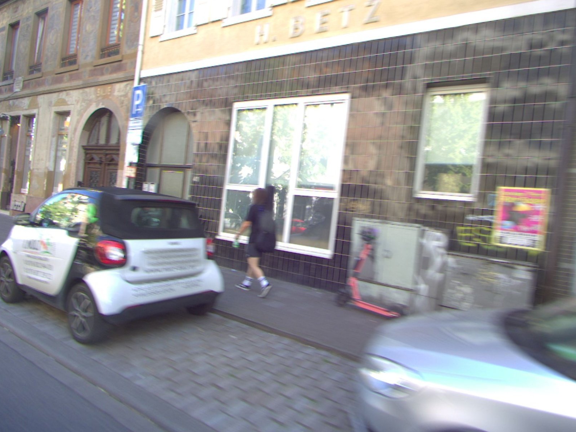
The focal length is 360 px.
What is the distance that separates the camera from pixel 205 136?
28.5 feet

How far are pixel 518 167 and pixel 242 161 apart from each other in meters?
5.42

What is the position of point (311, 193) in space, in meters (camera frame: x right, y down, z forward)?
(0.47, -0.42, 6.99)

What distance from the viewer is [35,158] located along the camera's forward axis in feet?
44.6

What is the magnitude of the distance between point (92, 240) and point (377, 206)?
4.34 m

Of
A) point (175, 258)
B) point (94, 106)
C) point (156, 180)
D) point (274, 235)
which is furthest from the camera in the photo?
point (94, 106)

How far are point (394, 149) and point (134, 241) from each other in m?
4.29

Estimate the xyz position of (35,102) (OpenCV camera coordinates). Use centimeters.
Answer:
(-932, -405, 1389)

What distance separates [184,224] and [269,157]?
3.77 m

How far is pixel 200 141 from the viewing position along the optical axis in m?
8.72

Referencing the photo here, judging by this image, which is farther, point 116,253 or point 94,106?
point 94,106

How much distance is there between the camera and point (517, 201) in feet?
16.3

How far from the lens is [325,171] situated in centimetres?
688

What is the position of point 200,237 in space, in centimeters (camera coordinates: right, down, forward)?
(-106, 26, 443)

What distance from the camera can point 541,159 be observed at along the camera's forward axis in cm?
486

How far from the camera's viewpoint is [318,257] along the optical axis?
6696mm

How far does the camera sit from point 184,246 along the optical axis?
4.22m

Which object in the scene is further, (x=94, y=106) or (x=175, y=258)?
(x=94, y=106)

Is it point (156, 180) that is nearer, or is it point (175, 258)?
point (175, 258)

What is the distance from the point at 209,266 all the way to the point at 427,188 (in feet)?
12.4

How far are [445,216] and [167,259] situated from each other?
412 cm

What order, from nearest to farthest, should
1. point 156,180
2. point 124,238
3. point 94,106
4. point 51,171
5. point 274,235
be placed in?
point 124,238 → point 274,235 → point 156,180 → point 94,106 → point 51,171

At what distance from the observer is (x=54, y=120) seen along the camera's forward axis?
42.9 ft
